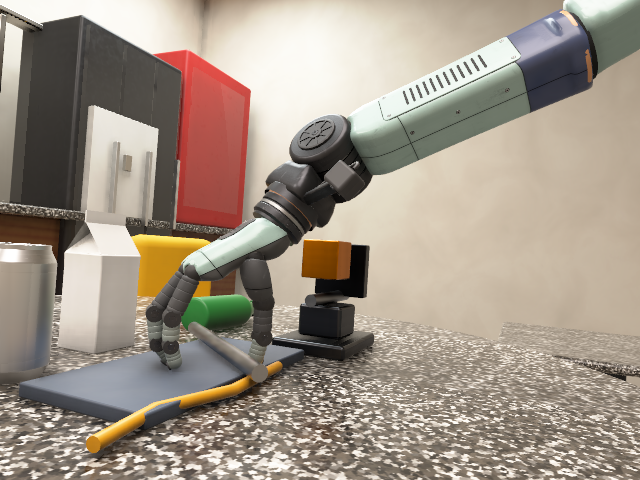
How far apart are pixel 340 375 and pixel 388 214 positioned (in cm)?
273.4

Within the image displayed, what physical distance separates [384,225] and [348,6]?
1.609m

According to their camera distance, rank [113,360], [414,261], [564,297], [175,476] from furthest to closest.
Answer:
[414,261], [564,297], [113,360], [175,476]

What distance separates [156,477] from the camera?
0.258 m

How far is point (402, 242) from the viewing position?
312.9cm

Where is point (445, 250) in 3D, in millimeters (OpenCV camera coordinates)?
(810, 68, 3016)

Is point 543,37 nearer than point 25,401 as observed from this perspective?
No

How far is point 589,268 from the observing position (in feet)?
8.838

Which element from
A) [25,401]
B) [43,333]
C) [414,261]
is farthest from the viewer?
[414,261]

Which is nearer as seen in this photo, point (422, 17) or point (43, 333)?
point (43, 333)

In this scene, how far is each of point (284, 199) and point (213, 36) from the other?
12.525 feet

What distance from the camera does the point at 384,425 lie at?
14.15 inches

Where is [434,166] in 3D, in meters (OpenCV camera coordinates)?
(0.752, -0.483, 3.069)

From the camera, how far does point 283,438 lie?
0.322 meters

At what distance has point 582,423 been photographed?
393mm

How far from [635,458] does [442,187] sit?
2.820 meters

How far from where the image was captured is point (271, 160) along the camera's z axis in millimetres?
3554

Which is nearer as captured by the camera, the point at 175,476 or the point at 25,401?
the point at 175,476

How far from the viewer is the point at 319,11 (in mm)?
3453

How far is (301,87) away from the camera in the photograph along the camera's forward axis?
3482mm

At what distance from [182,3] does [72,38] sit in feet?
5.683

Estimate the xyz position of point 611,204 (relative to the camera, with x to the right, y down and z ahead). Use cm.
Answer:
(166.2, -20.2, 266.6)

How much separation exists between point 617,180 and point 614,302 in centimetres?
69.2
